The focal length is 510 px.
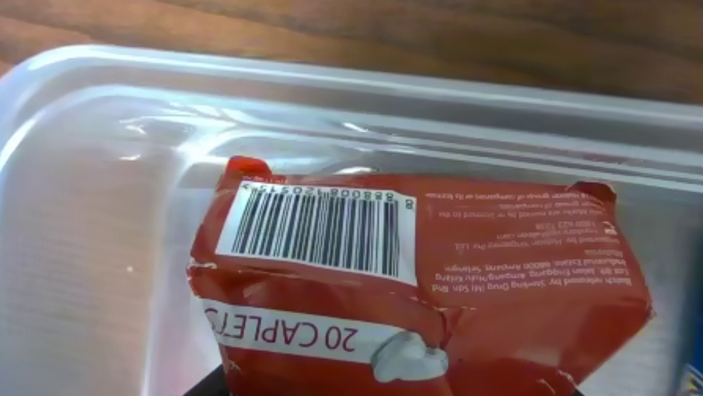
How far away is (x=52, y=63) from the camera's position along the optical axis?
0.181m

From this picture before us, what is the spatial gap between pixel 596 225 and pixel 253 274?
0.053 metres

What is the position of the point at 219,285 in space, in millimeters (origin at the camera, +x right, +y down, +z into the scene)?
(-18, 12, 72)

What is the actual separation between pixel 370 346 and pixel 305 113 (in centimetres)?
10.5

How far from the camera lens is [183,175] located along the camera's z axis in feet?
0.569

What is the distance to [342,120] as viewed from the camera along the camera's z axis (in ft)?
0.521

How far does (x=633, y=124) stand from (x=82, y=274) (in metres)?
0.185

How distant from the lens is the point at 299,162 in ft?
0.540

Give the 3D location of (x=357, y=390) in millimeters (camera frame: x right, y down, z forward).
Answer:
(1, 27, 70)

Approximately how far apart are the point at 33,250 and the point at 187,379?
7.4 cm

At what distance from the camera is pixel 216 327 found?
72 mm

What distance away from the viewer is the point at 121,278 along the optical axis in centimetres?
18.0

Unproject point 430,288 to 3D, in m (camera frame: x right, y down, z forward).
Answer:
(0.011, 0.012, 0.069)

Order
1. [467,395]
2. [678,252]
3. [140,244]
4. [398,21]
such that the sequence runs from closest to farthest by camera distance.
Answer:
[467,395] → [678,252] → [398,21] → [140,244]

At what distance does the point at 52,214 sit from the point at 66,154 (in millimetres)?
22

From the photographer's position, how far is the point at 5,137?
0.613ft

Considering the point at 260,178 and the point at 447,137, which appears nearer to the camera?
the point at 260,178

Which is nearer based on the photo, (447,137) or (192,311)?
(447,137)

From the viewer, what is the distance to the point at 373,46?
155mm

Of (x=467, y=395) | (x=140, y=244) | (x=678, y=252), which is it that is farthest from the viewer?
(x=140, y=244)

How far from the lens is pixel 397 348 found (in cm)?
6.8

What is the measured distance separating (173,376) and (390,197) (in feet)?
0.427
